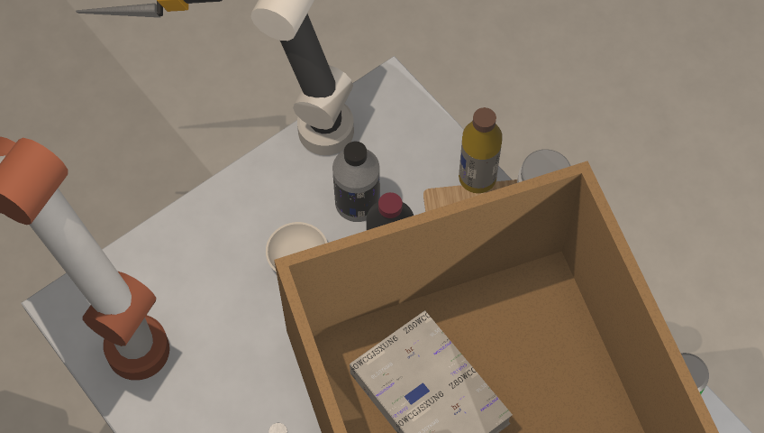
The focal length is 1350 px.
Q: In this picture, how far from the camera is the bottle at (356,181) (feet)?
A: About 5.8ft from the camera.
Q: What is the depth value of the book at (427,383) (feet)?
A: Looks like 5.6ft.
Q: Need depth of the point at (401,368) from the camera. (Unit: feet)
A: It's 5.6ft away.
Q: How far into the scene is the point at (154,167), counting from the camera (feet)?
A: The point at (154,167) sits about 9.5ft away.
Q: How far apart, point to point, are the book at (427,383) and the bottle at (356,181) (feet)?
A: Roughly 0.9ft in a straight line.
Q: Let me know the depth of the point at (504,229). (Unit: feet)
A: About 5.6ft from the camera.
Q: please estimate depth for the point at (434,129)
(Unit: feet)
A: Maybe 6.3ft.
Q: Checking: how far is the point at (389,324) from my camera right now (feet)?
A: It's about 5.9ft away.
